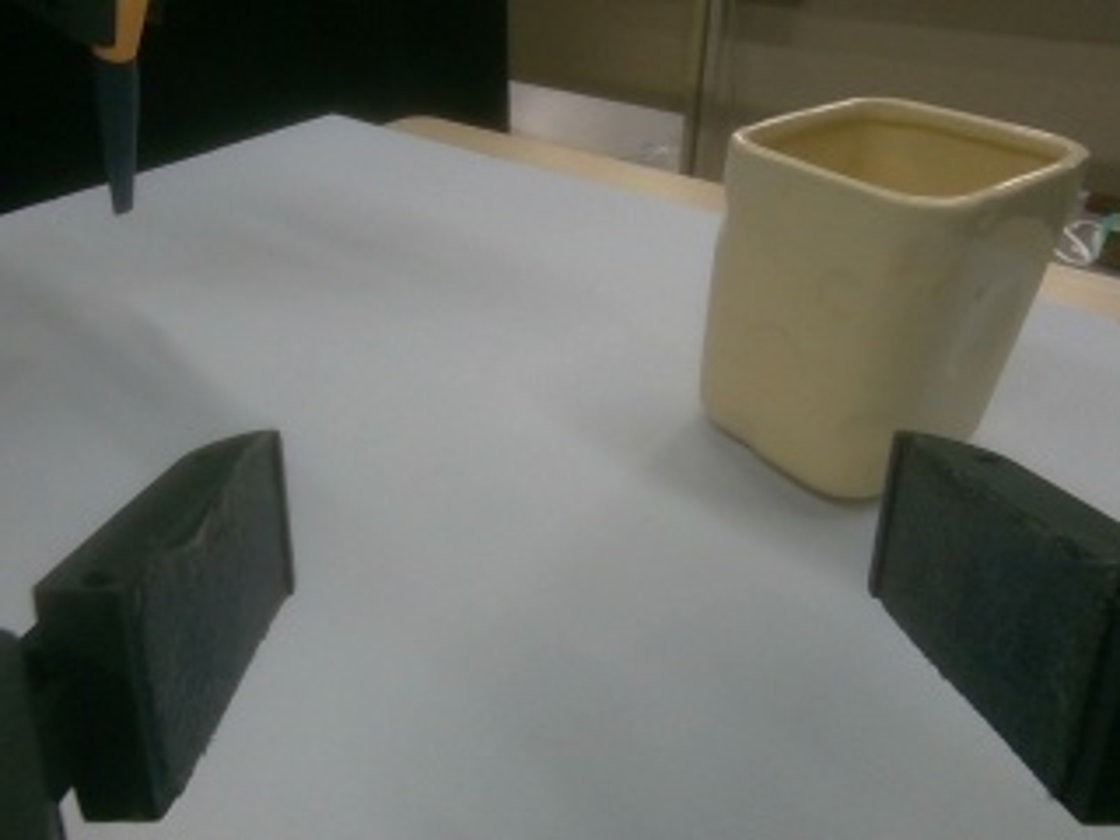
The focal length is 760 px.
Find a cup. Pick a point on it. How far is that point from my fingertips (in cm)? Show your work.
Where the fingertips would meet: at (570, 464), depth ≈ 11.2 cm
Cup: at (901, 201), depth ≈ 19.6 cm
Ahead = object depth - fingertip depth = 19.6 - 11.2 = 8.4 cm
Right of the fingertips ≈ 9.2 cm
Down from the fingertips ≈ -6.3 cm
Straight-line distance = √(ahead² + right² + down²) = √(8.4² + 9.2² + (-6.3)²) = 14.0 cm
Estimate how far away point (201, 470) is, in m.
0.084
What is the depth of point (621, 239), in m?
0.440
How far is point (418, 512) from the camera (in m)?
0.267
